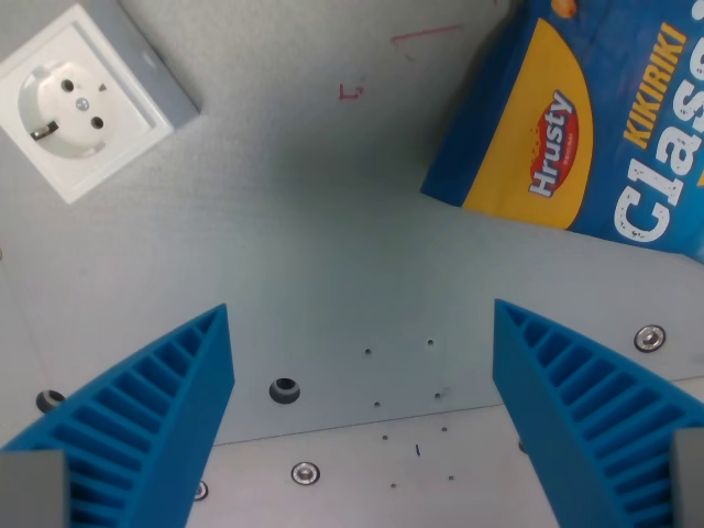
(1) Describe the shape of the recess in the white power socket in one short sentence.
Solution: The recess is round.
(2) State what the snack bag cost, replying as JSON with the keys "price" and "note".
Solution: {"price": null, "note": "The photo doesn't show what the bag cost, so I can't tell."}
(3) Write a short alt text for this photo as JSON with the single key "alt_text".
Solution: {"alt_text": "View between two blue gripper fingers of a grey metal surface with a white power socket and a blue and yellow bag."}
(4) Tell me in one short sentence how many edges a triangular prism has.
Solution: A triangular prism has nine edges.
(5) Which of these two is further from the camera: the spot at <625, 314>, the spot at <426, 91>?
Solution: spot at <625, 314>
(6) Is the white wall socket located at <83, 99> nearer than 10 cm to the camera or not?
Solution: no
